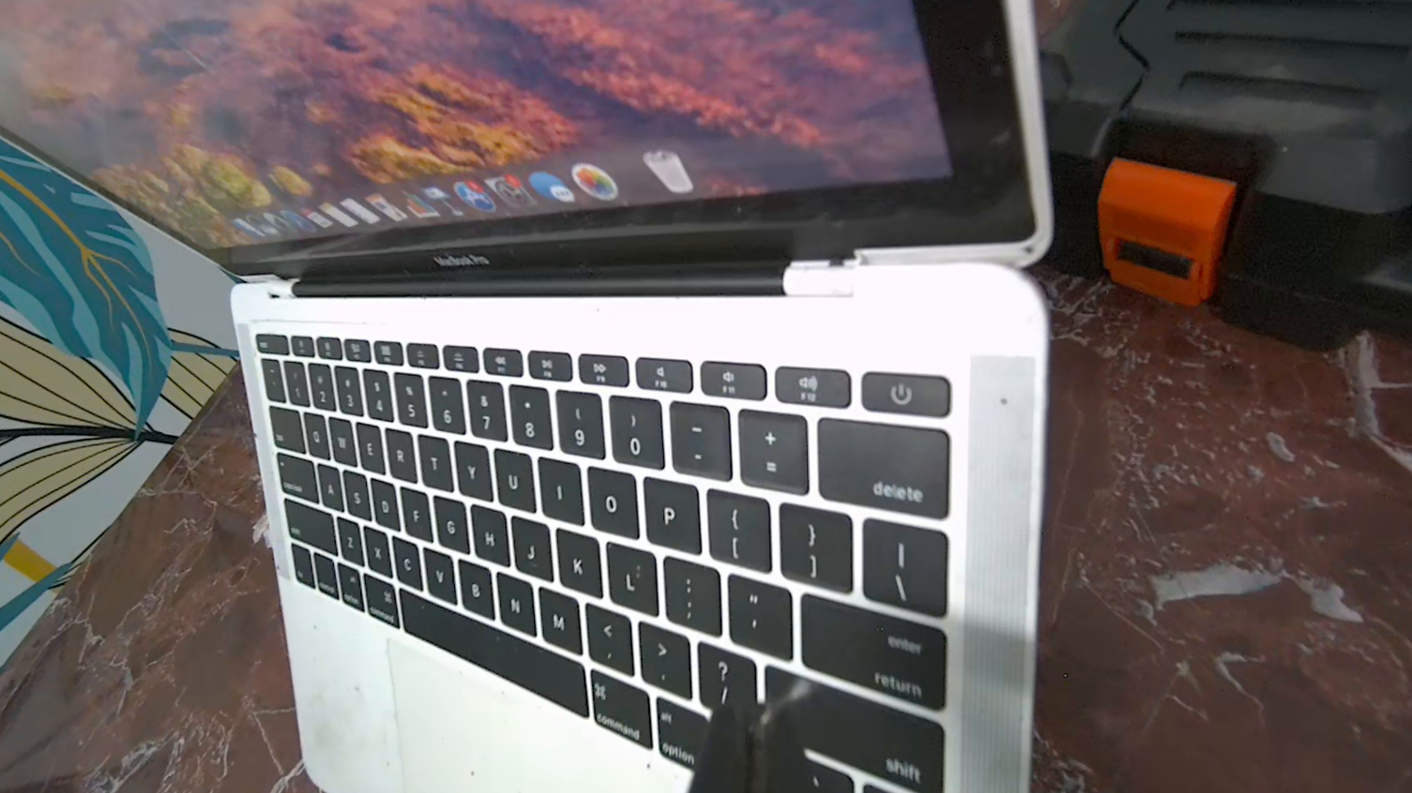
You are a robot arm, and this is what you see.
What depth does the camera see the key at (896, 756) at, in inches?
roughly 5.2 in
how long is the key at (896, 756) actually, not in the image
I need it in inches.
roughly 1.3 in
